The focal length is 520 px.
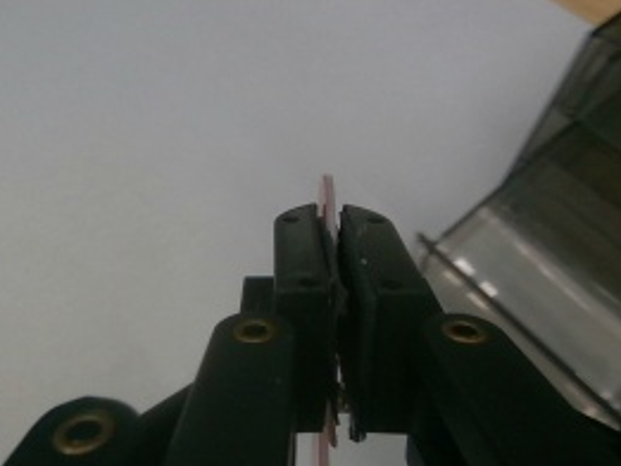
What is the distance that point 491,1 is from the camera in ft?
1.09

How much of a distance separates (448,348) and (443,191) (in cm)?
20.2

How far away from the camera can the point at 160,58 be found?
1.000 ft

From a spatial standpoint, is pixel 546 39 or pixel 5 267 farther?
pixel 546 39

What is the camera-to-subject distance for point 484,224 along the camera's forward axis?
25.1cm

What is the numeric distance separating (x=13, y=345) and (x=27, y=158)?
4.10 inches

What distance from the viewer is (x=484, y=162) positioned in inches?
10.63

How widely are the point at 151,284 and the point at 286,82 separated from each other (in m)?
0.14

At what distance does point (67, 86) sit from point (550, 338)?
28.4 centimetres

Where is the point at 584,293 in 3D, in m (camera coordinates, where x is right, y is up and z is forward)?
(0.120, -0.027, 0.235)

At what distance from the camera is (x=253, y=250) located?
0.24 m

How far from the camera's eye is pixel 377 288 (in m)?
0.08

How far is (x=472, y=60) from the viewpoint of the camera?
1.006 ft

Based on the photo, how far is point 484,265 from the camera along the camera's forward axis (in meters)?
0.24

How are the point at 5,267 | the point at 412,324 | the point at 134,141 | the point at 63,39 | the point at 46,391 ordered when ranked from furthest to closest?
the point at 63,39 → the point at 134,141 → the point at 5,267 → the point at 46,391 → the point at 412,324

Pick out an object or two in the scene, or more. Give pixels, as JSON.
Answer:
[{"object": "thin pink card", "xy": [324, 191]}]

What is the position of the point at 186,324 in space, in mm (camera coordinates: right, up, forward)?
(-54, -40, 224)

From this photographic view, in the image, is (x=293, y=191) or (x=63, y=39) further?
(x=63, y=39)
